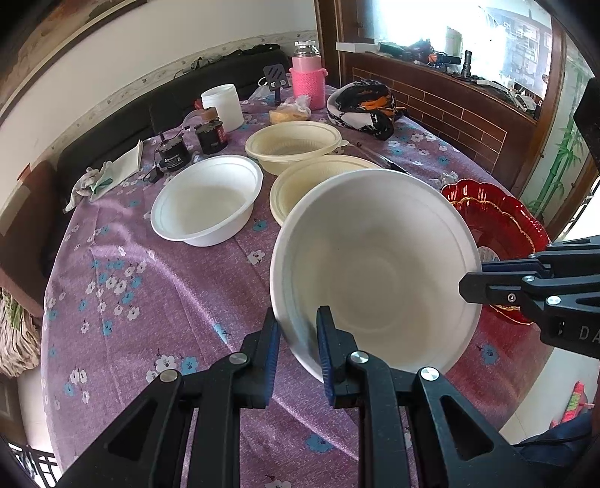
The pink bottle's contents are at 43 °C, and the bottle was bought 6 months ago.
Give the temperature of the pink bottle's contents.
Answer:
43 °C
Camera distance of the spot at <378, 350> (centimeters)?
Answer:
about 13.4 cm
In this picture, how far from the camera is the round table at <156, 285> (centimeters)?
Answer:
about 24.8 cm
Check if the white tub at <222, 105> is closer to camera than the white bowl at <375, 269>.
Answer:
no
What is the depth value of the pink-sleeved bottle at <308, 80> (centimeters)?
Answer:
about 42.5 cm
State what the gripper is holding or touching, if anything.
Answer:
The gripper is holding a white bowl, tilted so its inside faces the camera.
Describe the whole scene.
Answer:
A table with a purple floral tablecloth holds several white and cream bowls, a red dish, a pink bottle, a white cup and some small dark containers. Black gripper jaws in the foreground hold a white bowl up over the table. Behind the table are a dark seat along the wall and a bright window above a brick-patterned ledge.
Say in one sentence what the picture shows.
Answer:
The picture shows a black gripper lifting a white bowl above a table covered with a purple flowered cloth and other bowls.
